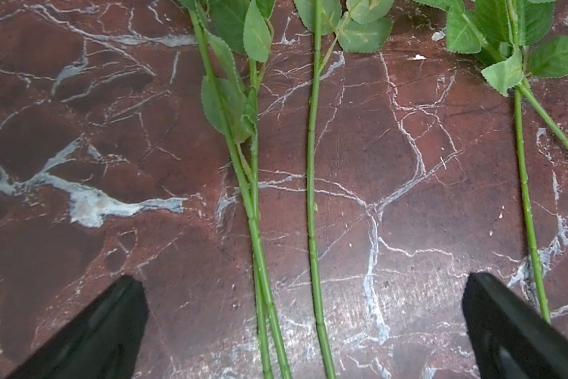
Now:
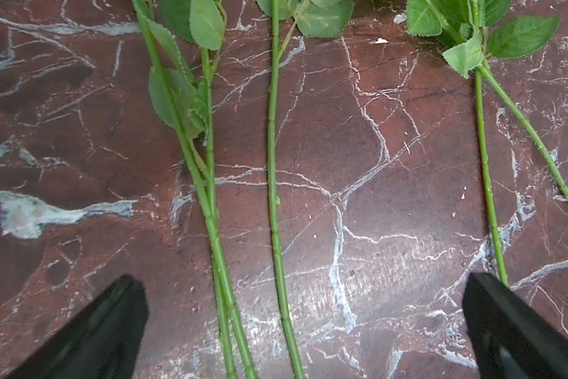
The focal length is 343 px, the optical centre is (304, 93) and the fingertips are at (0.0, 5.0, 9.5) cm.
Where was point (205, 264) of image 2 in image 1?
[246, 263]
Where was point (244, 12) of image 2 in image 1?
[289, 28]
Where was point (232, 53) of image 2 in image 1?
[277, 65]
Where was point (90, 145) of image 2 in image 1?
[148, 145]
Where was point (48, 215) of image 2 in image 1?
[109, 207]
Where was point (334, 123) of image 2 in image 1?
[372, 135]
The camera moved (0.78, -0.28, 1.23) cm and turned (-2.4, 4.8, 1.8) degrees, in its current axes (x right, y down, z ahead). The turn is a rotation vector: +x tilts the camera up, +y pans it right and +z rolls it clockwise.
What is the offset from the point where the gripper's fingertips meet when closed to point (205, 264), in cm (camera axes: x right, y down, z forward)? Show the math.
Same point in image 1: (246, 263)
Lens distortion: small
With the camera's turn undone = (246, 263) rotated by (2.4, -4.8, -1.8) degrees = (223, 250)
Parallax in x = 223 − 205 = 18 px
Pixels from centre = 223 − 304 = -81 px
Depth = (focal length × move right − pixels from centre × move ahead) ÷ parallax = (343 × 0.78 − (-81) × 1.23) ÷ 18 = (267.54 − (-99.63)) ÷ 18 = 367.17 ÷ 18 = 20.4 cm
Right of the camera ≈ -5.9 cm
Down from the camera ≈ 9.5 cm
Offset = (right, down, depth) − fingertips = (-5.9, 9.5, 20.4) − (0.0, 5.0, 9.5) = (-5.9, 4.5, 10.9) cm
Between the fingers? no
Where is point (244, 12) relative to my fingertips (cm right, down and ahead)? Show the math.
Same point in image 1: (289, 28)
Lens distortion: small
With the camera's turn undone = (289, 28) rotated by (2.4, -4.8, -1.8) degrees = (257, 13)
Parallax in x = 257 − 244 = 13 px
Pixels from centre = 257 − 304 = -47 px
Depth = (focal length × move right − pixels from centre × move ahead) ÷ parallax = (343 × 0.78 − (-47) × 1.23) ÷ 13 = (267.54 − (-57.81)) ÷ 13 = 325.35 ÷ 13 = 25.0 cm
Right of the camera ≈ -4.4 cm
Down from the camera ≈ -5.5 cm
Offset = (right, down, depth) − fingertips = (-4.4, -5.5, 25.0) − (0.0, 5.0, 9.5) = (-4.4, -10.5, 15.5) cm
Between the fingers? no
